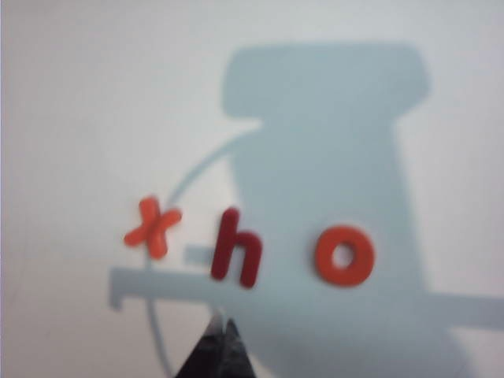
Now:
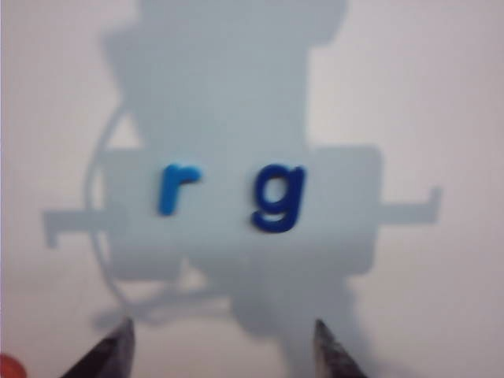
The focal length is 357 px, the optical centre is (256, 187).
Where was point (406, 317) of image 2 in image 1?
out of view
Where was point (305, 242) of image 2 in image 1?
out of view
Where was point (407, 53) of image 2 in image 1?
out of view
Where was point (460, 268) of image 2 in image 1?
out of view
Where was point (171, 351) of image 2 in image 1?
out of view
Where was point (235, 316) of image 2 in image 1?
out of view
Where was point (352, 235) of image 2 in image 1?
out of view
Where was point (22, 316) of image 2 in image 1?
out of view
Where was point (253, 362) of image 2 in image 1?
out of view
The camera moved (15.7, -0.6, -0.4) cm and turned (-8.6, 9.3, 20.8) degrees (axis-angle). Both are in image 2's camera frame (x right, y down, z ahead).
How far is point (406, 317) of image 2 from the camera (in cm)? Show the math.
Same point in image 1: out of view, so can't triangulate
Estimated depth ≈ 19.4 cm
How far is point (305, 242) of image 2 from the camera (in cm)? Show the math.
Same point in image 1: out of view, so can't triangulate
Estimated depth ≈ 18.1 cm
